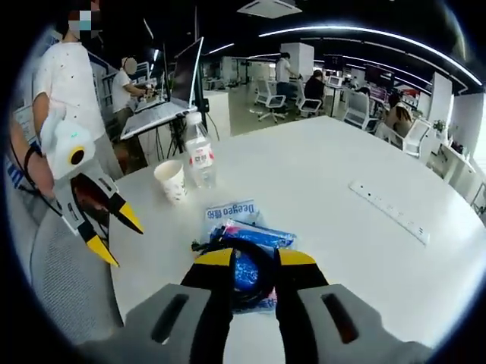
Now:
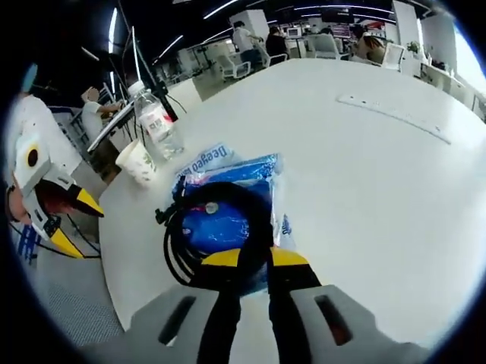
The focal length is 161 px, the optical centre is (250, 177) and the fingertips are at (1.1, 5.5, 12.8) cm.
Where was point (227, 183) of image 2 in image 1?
[253, 244]
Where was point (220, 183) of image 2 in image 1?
[248, 242]
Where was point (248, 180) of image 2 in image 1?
[268, 247]
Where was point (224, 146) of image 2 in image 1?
[253, 205]
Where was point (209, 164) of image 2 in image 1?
[238, 215]
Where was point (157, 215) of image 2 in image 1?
[193, 244]
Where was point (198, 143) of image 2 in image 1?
[229, 185]
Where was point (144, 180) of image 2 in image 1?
[174, 199]
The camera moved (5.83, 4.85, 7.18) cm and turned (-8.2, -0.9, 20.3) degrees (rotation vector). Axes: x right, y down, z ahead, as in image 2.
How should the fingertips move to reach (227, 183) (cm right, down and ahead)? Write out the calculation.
Match in image 1: (253, 244)
Lens distortion: small
Corrected for the turn = (253, 244) rotated by (8.2, 0.9, -20.3) degrees = (273, 214)
Shift in x = 273 - 227 = 46 px
Pixels from centre = 273 - 250 = 23 px
Depth = (focal length · move right - pixels from centre · move ahead) / shift = (161 · 5.83 - 23 · 7.18) / 46 = (938.63 - 165.14) / 46 = 773.49 / 46 = 16.8 cm
Right of the camera = (x - centre x) · depth / focal length = (227 - 250) · 16.8 / 161 = -2.4 cm
Down from the camera = (y - centre y) · depth / focal length = (183 - 177) · 16.8 / 161 = 0.6 cm
Offset = (right, down, depth) - fingertips = (-2.4, 0.6, 16.8) - (1.1, 5.5, 12.8) = (-3.5, -4.9, 4.0) cm
If I closed now, would that point be between the fingertips? no
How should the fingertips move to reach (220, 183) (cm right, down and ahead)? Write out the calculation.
Match in image 1: (248, 242)
Lens distortion: small
Corrected for the turn = (248, 242) rotated by (8.2, 0.9, -20.3) degrees = (268, 213)
Shift in x = 268 - 220 = 48 px
Pixels from centre = 268 - 250 = 18 px
Depth = (focal length · move right - pixels from centre · move ahead) / shift = (161 · 5.83 - 18 · 7.18) / 48 = (938.63 - 129.24) / 48 = 809.39 / 48 = 16.9 cm
Right of the camera = (x - centre x) · depth / focal length = (220 - 250) · 16.9 / 161 = -3.1 cm
Down from the camera = (y - centre y) · depth / focal length = (183 - 177) · 16.9 / 161 = 0.6 cm
Offset = (right, down, depth) - fingertips = (-3.1, 0.6, 16.9) - (1.1, 5.5, 12.8) = (-4.2, -4.9, 4.1) cm
If I closed now, would that point be between the fingertips? no
